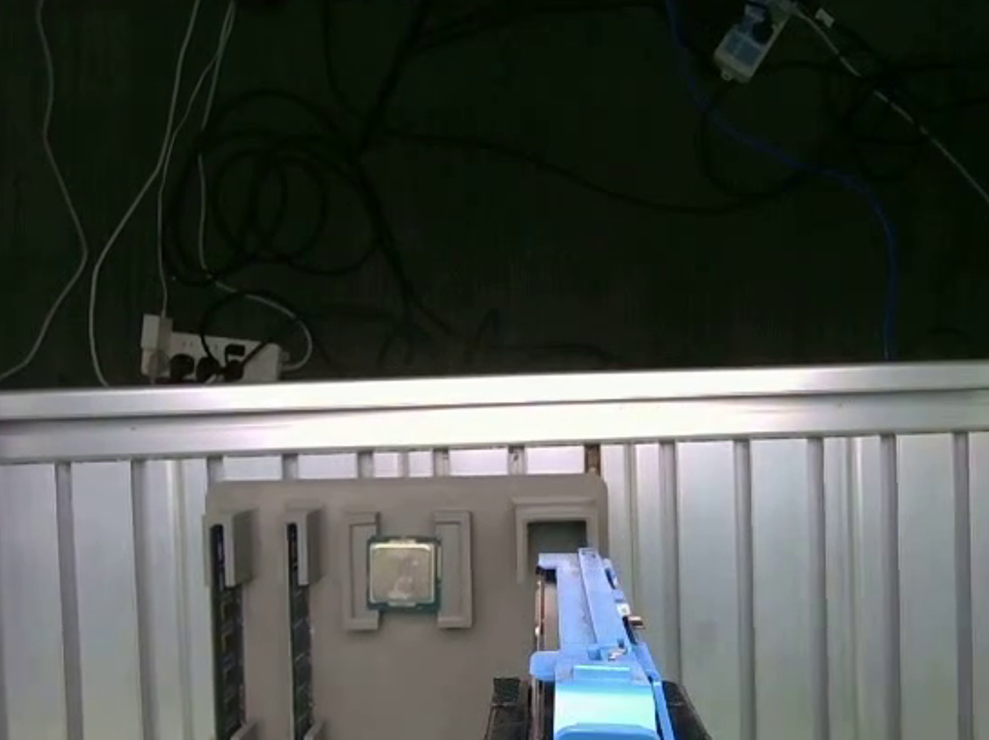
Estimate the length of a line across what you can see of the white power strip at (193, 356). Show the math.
Real size ≈ 22.5 cm
Edges: (141, 344), (278, 377)
Apparent size = sqrt((278 - 141)^2 + (377 - 344)^2) = 141 px
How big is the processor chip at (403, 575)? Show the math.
Real size ≈ 3.5 cm
Edges: (403, 539), (403, 608)
Apparent size = 608 - 539 = 69 px
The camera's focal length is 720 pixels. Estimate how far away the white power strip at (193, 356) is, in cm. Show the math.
Depth = focal length * real size / apparent size = 720 * 22.5 / 141 = 114.9 cm
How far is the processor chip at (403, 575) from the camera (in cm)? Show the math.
Depth = focal length * real size / apparent size = 720 * 3.5 / 69 = 36.5 cm
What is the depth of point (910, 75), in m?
1.219
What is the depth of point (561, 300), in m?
1.210
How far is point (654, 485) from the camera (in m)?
0.382
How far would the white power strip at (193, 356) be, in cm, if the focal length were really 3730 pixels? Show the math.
Depth = focal length * real size / apparent size = 3730 * 22.5 / 141 = 595.2 cm
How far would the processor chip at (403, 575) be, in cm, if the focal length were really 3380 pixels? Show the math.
Depth = focal length * real size / apparent size = 3380 * 3.5 / 69 = 171.4 cm
